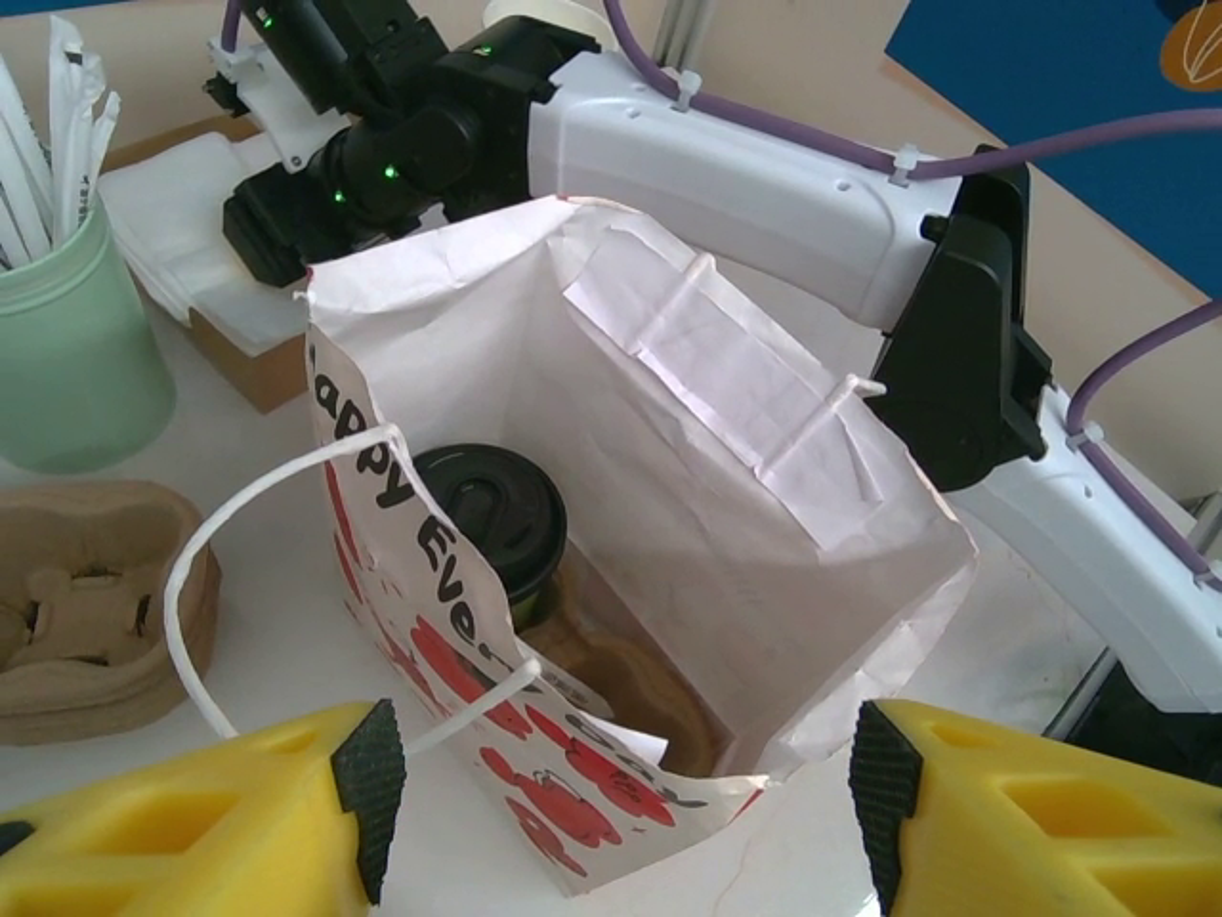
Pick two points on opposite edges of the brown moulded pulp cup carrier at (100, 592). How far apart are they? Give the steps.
Actual span: about 11.5 cm
Endpoints: (100, 482), (100, 734)
Span in the image = 734 - 482 = 252 px
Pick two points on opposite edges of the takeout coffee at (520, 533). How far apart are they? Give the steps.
Actual span: about 8.1 cm
Endpoints: (464, 444), (552, 582)
Span in the image = sqrt((552 - 464)^2 + (582 - 444)^2) = 164 px
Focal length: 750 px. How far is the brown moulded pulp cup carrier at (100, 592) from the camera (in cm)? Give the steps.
Depth = focal length * actual span / span in the image = 750 * 11.5 / 252 = 34.2 cm
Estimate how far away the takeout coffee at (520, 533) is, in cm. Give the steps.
Depth = focal length * actual span / span in the image = 750 * 8.1 / 164 = 37.0 cm
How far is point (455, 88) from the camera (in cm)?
33.0
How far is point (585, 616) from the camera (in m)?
0.429
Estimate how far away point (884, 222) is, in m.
0.291
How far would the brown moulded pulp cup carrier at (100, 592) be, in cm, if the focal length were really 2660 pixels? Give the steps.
Depth = focal length * actual span / span in the image = 2660 * 11.5 / 252 = 121.4 cm
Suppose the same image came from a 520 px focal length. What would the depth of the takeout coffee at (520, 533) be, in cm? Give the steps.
Depth = focal length * actual span / span in the image = 520 * 8.1 / 164 = 25.7 cm
